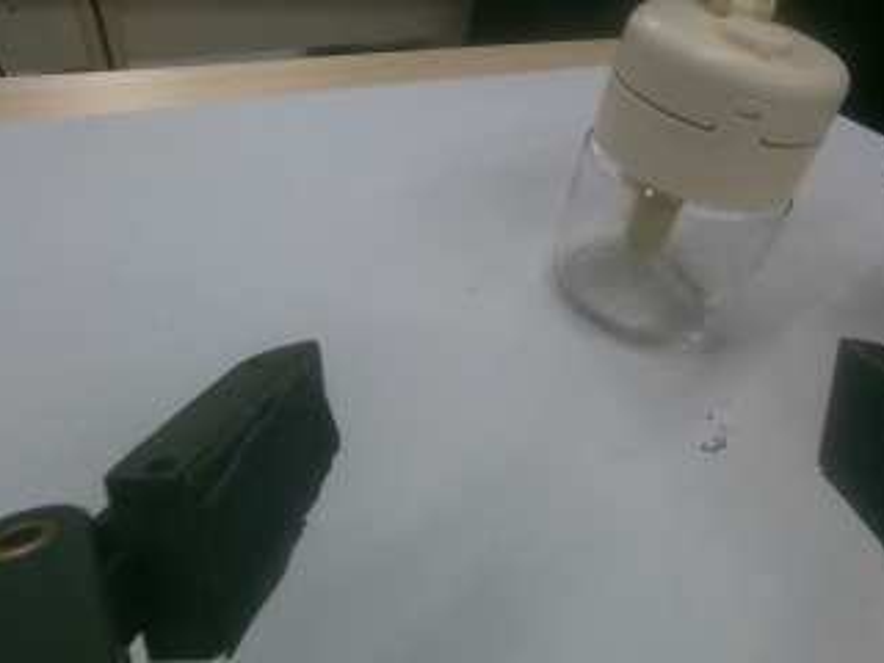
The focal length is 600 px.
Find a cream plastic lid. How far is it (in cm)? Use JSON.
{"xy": [725, 87], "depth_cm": 17.9}
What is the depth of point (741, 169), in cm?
19.2
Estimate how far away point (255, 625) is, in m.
0.14
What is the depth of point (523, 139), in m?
0.37
